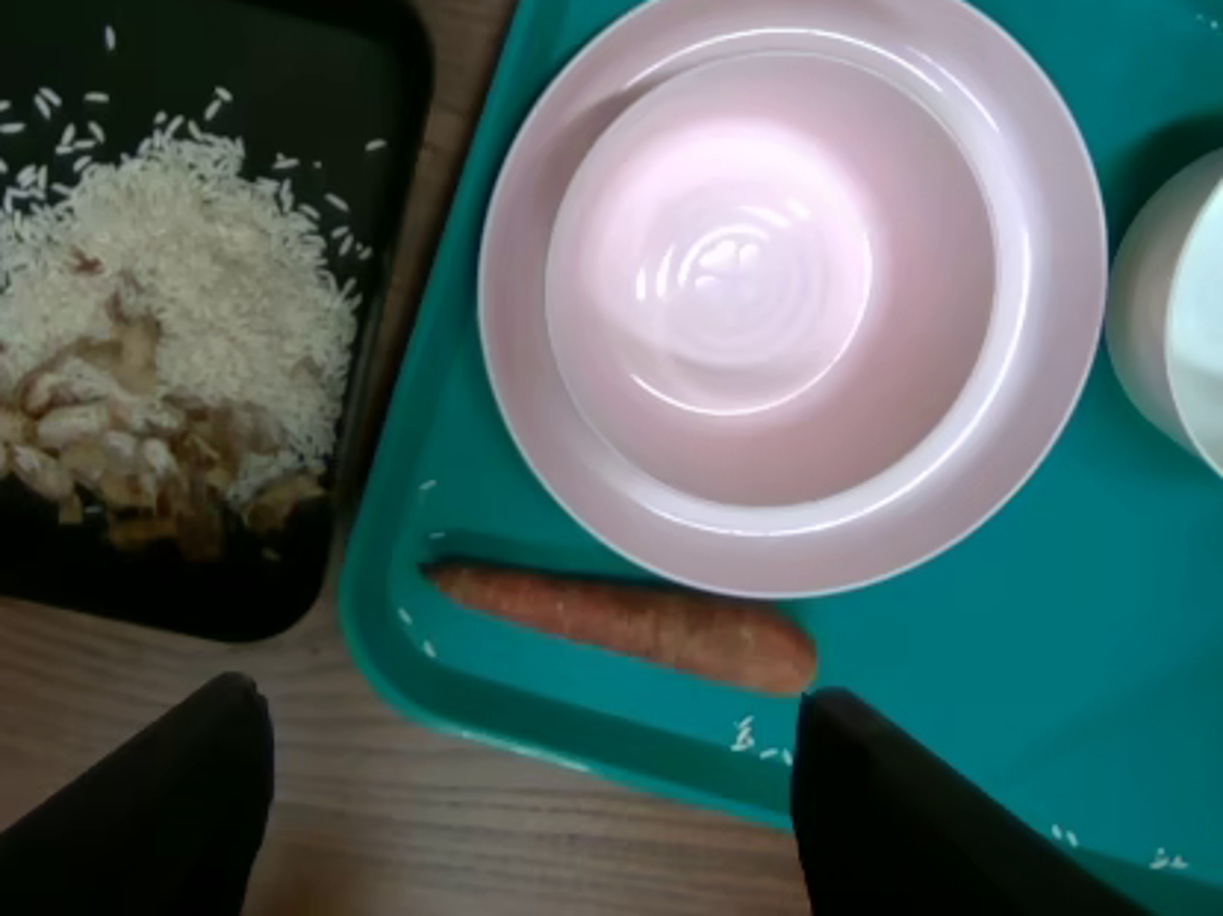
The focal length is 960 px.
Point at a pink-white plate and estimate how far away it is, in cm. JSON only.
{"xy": [832, 402], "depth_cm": 29.4}
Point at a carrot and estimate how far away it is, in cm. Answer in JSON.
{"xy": [726, 640], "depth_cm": 29.3}
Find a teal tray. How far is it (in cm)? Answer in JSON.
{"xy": [1085, 652], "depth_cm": 32.7}
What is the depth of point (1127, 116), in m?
0.296
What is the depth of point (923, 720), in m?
0.328
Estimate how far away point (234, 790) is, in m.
0.086
